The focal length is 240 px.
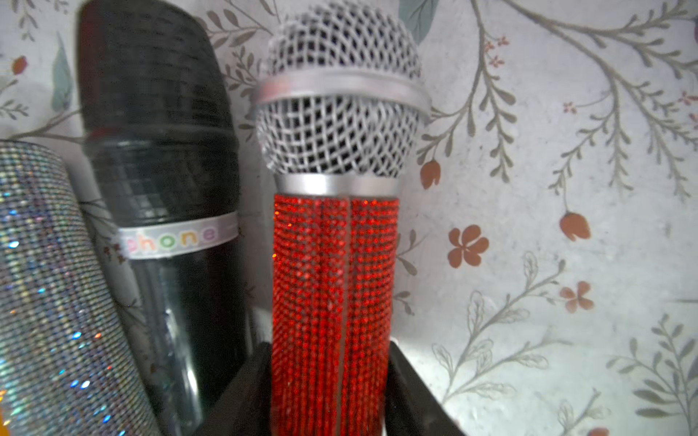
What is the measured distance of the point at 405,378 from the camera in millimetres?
72

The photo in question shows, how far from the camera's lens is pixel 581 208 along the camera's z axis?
93 mm

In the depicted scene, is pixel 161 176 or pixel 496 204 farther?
pixel 496 204

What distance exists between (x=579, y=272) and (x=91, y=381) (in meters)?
0.20

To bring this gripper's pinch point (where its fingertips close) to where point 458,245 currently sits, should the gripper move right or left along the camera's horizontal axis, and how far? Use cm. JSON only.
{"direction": "right", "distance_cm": 5.2}

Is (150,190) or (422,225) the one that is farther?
(422,225)

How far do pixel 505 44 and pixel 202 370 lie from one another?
15.3 cm

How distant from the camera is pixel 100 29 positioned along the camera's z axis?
70 millimetres

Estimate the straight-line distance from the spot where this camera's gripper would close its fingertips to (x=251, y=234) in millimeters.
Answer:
59

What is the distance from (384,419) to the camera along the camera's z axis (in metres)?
0.08

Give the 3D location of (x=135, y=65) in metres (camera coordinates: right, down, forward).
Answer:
(-0.057, -0.041, 0.071)

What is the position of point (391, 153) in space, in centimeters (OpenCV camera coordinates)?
(1.6, -1.6, 6.7)

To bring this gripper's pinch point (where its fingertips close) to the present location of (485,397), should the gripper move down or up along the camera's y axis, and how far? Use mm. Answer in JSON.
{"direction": "down", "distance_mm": 23}

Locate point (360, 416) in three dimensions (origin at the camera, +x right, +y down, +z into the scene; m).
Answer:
(0.008, 0.054, 0.070)

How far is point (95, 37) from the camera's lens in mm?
70

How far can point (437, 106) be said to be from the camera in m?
0.10

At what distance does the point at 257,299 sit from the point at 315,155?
0.08m

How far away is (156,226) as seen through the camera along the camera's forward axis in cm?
7.6

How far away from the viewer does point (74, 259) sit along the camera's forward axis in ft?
0.34

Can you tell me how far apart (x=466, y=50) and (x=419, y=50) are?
0.02 meters

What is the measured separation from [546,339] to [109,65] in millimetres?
177

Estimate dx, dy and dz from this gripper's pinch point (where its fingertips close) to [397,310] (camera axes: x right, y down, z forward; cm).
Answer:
(2.9, -1.1, 1.2)

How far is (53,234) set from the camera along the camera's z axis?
99mm

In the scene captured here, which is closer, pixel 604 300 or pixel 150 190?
pixel 150 190

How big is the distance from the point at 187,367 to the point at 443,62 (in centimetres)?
13.8
